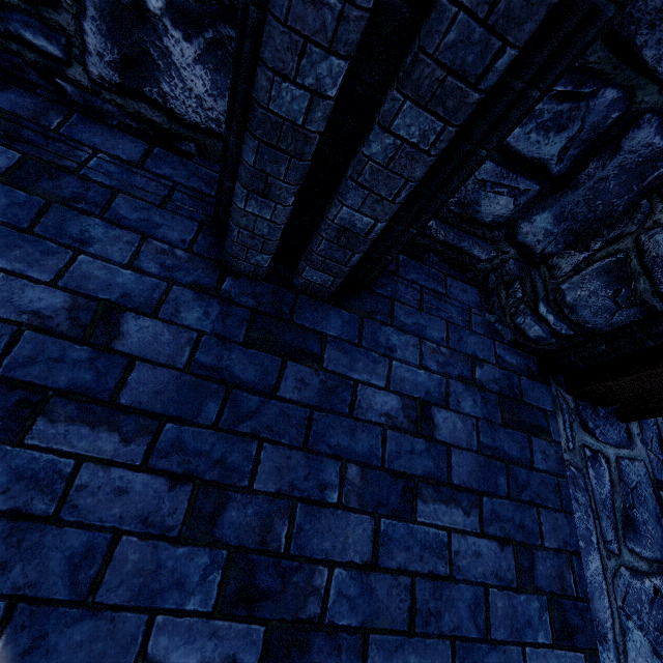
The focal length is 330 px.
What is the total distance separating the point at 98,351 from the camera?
1.25 meters

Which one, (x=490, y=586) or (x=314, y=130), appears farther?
(x=490, y=586)

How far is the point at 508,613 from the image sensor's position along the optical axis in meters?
1.45

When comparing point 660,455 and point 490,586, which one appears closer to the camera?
point 490,586

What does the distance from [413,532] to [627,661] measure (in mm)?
1261

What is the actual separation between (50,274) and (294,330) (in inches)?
39.4

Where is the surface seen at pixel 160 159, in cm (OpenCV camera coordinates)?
(-89, -90, 172)

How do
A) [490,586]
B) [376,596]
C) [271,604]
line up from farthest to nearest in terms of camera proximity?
1. [490,586]
2. [376,596]
3. [271,604]

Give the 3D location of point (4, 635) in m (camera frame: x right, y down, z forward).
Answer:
(-0.88, 0.82, 0.89)

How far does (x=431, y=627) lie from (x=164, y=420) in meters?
1.32

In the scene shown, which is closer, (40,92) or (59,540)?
(59,540)

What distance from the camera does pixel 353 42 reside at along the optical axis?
2.58 ft

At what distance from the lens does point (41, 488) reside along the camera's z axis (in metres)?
1.04

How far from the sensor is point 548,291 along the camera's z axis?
1.99 meters

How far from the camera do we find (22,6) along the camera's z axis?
1.35 m

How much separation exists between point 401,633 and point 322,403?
2.99 ft

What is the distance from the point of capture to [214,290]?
1540 millimetres

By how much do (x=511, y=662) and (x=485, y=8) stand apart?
2201 millimetres

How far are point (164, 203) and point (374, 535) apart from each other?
179cm

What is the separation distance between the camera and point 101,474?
3.64 ft

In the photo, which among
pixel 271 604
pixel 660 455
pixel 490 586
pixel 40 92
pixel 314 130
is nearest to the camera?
pixel 314 130

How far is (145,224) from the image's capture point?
154 cm

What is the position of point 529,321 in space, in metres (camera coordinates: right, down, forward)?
(1.23, -0.06, 2.06)
